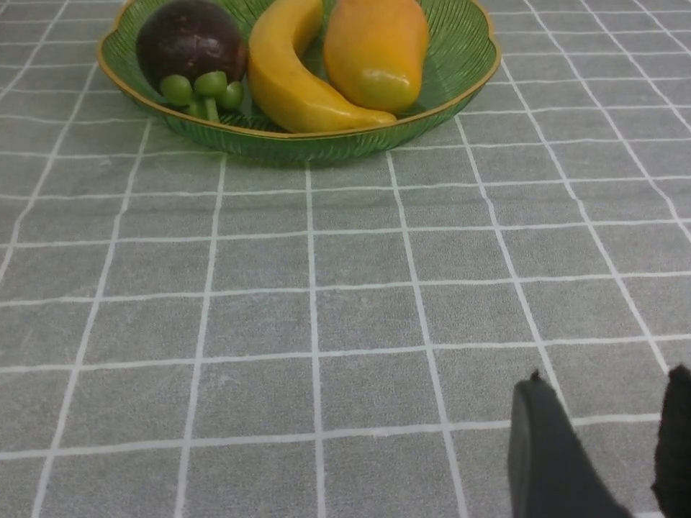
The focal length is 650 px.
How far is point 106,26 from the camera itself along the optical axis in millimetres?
508

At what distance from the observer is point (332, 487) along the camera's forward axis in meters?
0.225

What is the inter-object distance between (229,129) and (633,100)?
26.7 cm

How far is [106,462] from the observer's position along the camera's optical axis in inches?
9.16

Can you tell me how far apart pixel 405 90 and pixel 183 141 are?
13.3 cm

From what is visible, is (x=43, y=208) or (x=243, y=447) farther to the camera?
(x=43, y=208)

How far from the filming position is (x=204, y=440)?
23.9cm

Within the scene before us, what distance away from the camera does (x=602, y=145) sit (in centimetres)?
38.8

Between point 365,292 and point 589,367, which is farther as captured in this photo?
point 365,292

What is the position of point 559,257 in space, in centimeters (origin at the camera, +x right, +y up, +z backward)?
(10.3, 0.1, -31.4)

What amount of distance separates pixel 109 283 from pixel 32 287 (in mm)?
34

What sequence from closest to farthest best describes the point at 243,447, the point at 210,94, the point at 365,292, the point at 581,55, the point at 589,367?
the point at 243,447
the point at 589,367
the point at 365,292
the point at 210,94
the point at 581,55

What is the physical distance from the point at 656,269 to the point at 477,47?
190mm

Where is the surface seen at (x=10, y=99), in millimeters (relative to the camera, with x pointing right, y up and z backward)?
(-214, 102, -423)

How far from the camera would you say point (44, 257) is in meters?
0.313

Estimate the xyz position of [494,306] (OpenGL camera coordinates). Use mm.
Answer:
(66, -21, -290)

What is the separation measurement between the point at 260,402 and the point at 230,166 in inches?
6.42

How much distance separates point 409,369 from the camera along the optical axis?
263mm

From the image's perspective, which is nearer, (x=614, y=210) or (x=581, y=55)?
(x=614, y=210)

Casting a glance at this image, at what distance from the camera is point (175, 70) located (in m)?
0.369

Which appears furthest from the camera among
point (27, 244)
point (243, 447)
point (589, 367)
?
point (27, 244)

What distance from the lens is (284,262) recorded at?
0.310 metres

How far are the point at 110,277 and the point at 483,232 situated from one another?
18.1 centimetres
